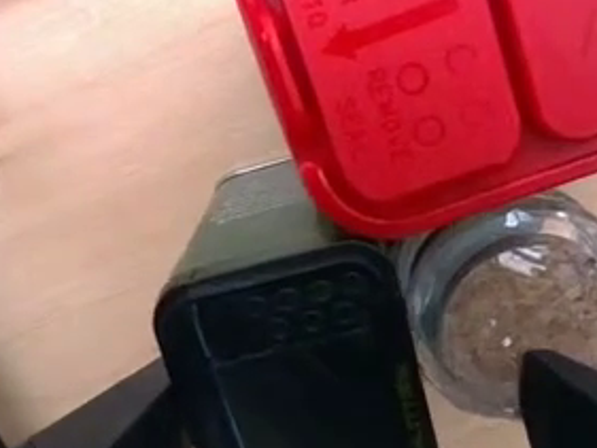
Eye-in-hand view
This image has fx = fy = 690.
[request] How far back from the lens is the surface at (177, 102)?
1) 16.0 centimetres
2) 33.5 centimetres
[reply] 1)
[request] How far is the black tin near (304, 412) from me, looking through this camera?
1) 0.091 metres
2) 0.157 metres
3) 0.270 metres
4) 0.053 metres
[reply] 1)
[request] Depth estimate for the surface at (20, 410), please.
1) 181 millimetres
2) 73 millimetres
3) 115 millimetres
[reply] 1)
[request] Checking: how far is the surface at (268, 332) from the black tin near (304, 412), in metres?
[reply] 0.012 metres.
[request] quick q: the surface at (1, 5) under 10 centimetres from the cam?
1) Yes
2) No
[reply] 2)
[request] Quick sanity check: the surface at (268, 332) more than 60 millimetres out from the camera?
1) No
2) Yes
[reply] 2)
